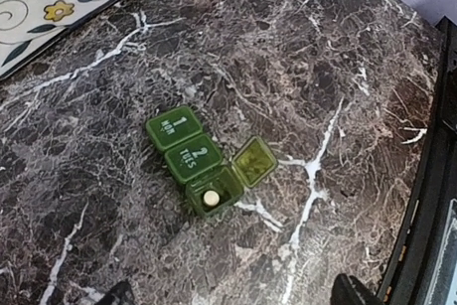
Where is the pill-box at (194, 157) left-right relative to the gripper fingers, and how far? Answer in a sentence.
I need to move sideways to line up with the pill-box at (194, 157), and the move is 3.0 centimeters left.
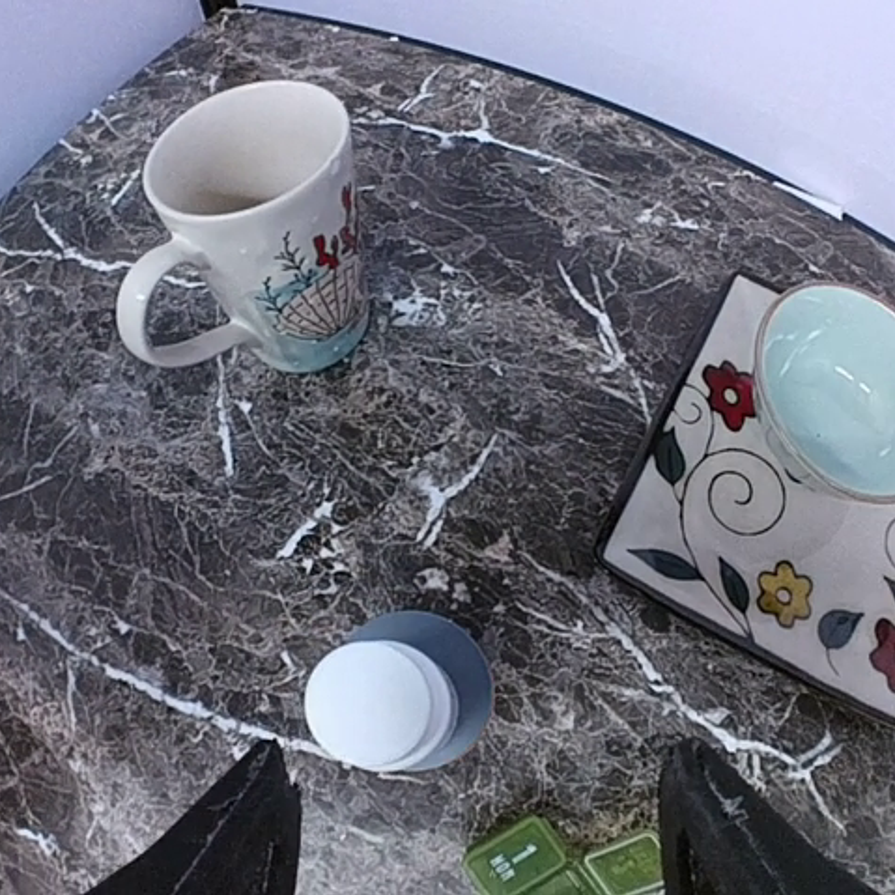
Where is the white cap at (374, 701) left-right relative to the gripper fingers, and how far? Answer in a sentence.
I need to move sideways to line up with the white cap at (374, 701), and the move is 2.3 centimeters left.
